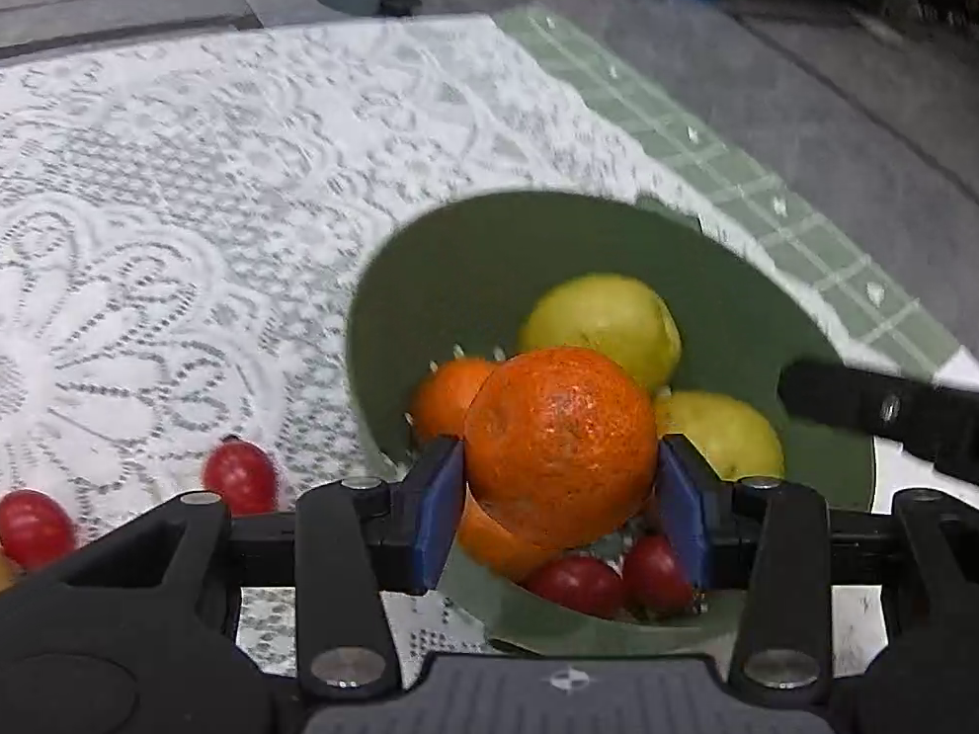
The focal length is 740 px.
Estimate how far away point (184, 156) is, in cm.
38.5
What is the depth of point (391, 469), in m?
0.186
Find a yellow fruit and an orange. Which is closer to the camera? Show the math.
Yellow fruit: pixel (615, 315), depth ≈ 29.2 cm
Orange: pixel (561, 431), depth ≈ 13.8 cm
Depths: 13.8 < 29.2
Answer: orange
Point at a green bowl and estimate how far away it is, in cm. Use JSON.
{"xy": [462, 275], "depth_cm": 29.6}
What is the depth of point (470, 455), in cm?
14.4
